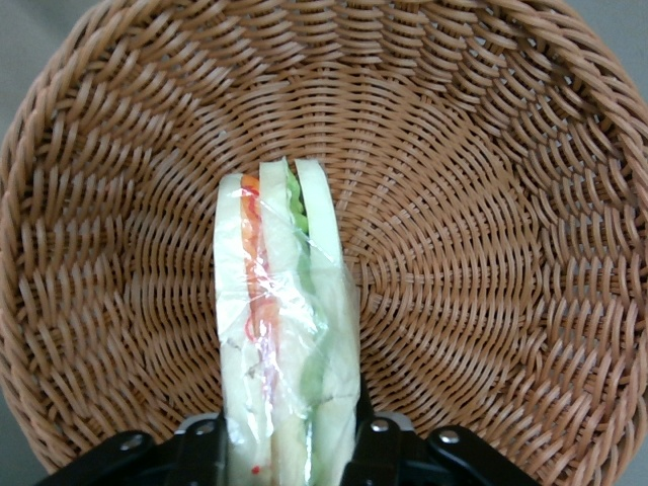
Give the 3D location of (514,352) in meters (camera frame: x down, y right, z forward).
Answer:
(0.055, 0.100, 0.208)

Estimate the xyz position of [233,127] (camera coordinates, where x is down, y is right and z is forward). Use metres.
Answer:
(-0.062, -0.047, 0.199)

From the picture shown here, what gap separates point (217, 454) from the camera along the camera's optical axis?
10.2cm

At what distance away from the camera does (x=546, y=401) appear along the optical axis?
190 millimetres

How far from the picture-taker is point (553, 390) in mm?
190

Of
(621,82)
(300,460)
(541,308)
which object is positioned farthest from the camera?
(541,308)

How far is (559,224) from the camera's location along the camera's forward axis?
0.624ft

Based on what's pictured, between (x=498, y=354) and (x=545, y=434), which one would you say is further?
(x=498, y=354)

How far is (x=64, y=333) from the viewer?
0.185m

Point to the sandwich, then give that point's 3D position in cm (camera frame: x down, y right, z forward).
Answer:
[287, 334], at (2.9, -1.4, 13.3)

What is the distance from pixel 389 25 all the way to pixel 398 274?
0.117m

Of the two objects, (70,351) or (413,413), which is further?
(413,413)

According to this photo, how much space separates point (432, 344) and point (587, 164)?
0.365 ft

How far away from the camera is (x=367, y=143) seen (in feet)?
0.650

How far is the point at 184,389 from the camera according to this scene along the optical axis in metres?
0.213

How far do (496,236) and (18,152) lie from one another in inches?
8.53

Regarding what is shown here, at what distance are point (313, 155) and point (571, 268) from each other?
0.138m

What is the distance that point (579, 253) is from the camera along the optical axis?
7.29 inches
